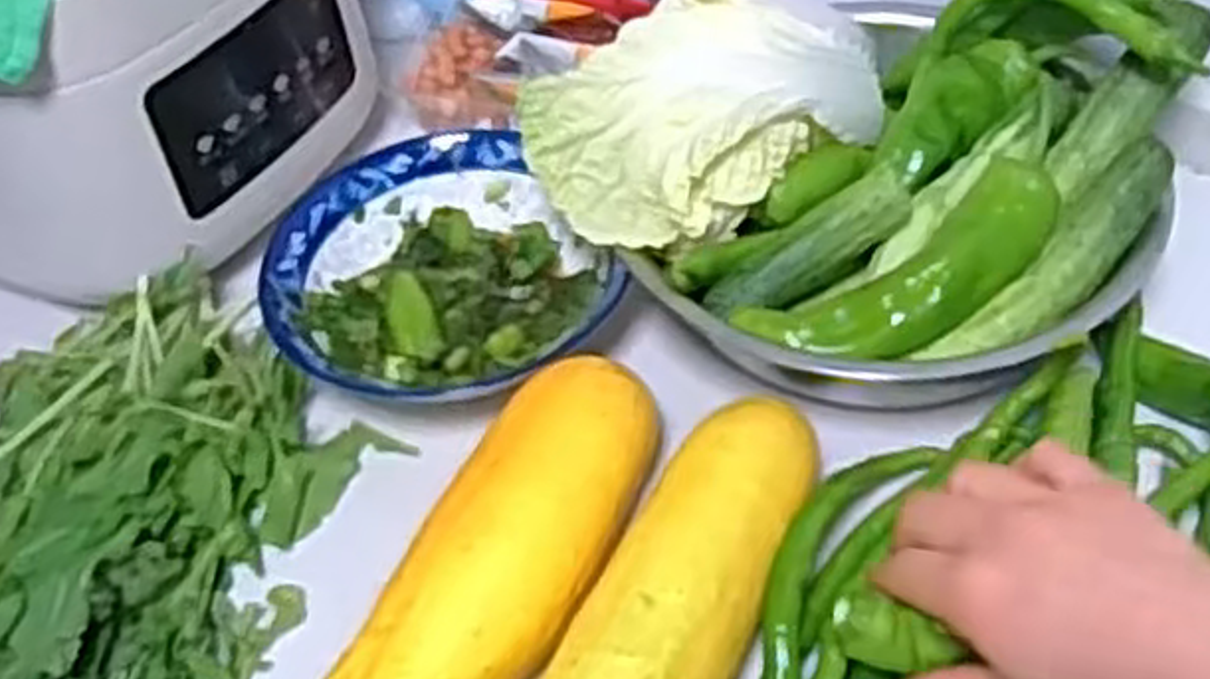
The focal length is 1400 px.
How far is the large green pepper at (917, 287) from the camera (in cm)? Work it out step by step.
Edge pixels: (756, 335), (1043, 170)
Physical size: about 14.4 cm
Size in pixels = sqrt((1043 - 756)^2 + (335 - 170)^2) = 331 px
Depth = focal length * physical size / size in pixels = 1400 * 14.4 / 331 = 60.9 cm
